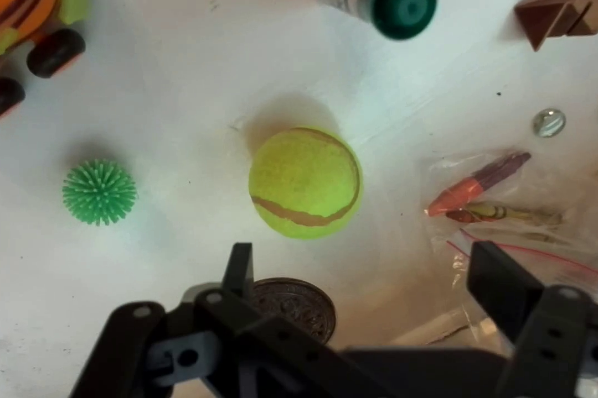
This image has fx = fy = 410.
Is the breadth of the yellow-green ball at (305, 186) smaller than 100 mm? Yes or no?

Yes.

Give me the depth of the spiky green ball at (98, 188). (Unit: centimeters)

22.2 cm.

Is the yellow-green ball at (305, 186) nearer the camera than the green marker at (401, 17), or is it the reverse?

The green marker.

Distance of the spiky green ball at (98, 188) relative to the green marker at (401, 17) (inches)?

7.2 in.

